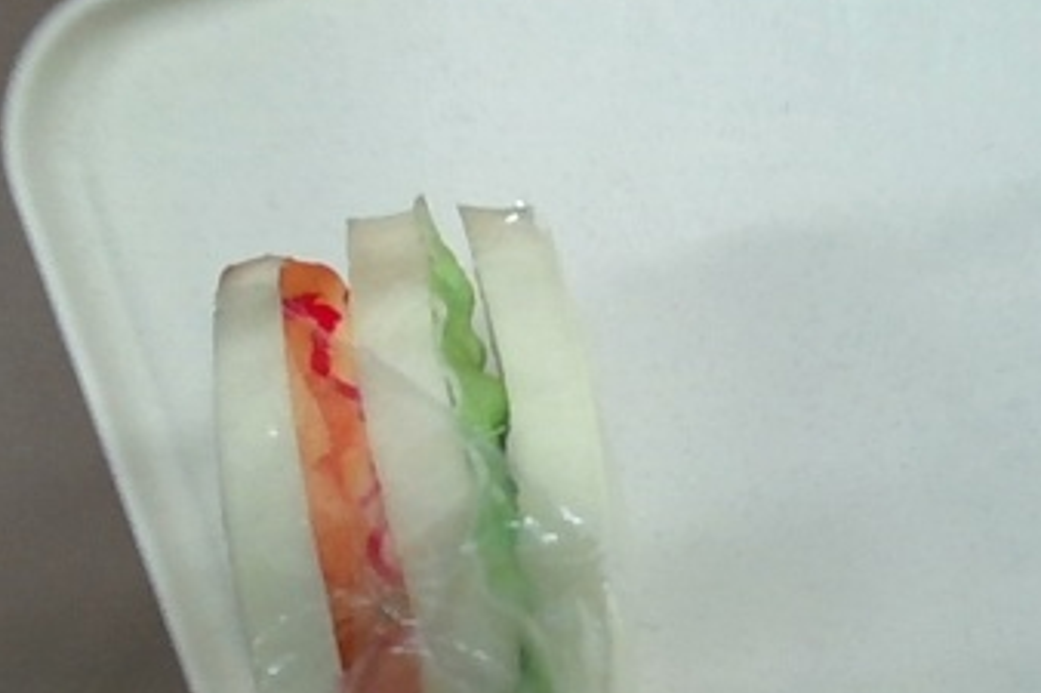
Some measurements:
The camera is 258 millimeters above the table.
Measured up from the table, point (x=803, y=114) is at 0 millimeters.
